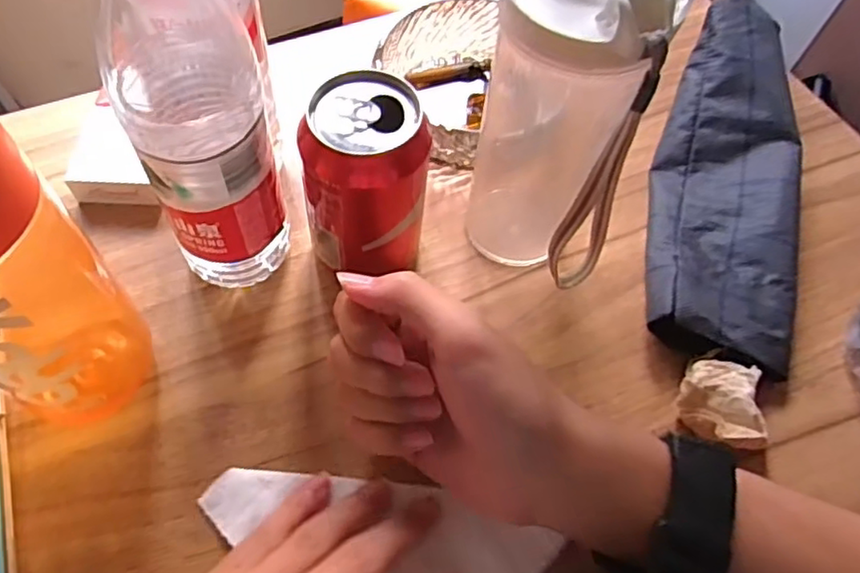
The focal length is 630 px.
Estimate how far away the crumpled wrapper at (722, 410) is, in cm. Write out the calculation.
Edges: (731, 361), (731, 448)
Real span ≈ 4.3 cm
Span in the image = 448 − 361 = 87 px
Depth = focal length × real span ÷ span in the image = 630 × 4.3 ÷ 87 = 31.1 cm
